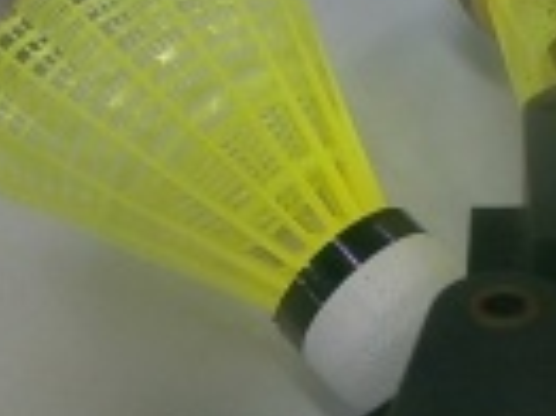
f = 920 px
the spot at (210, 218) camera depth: 5.7 inches
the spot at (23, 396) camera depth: 7.1 inches
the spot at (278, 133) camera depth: 5.6 inches
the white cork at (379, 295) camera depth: 5.2 inches
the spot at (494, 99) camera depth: 6.9 inches
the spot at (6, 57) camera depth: 5.7 inches
